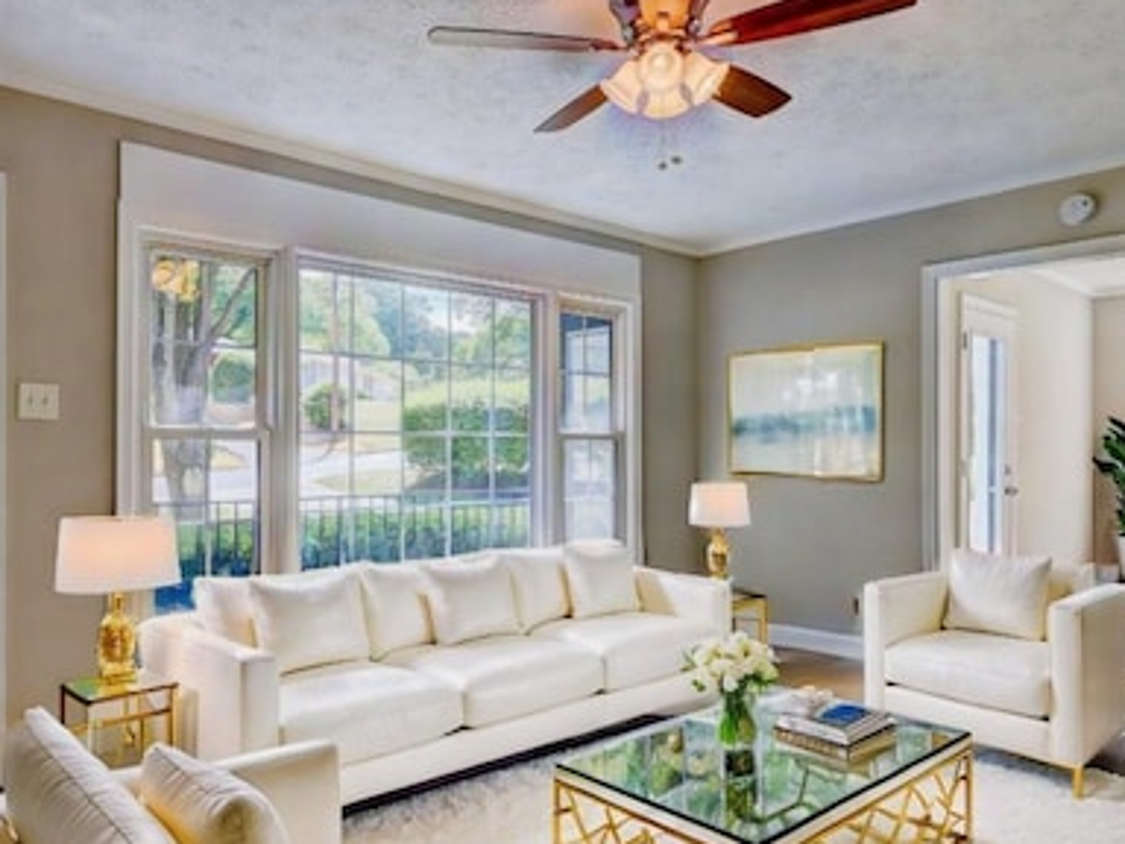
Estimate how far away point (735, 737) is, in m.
2.465
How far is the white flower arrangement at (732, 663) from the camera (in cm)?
243.9
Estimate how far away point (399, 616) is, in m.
3.490
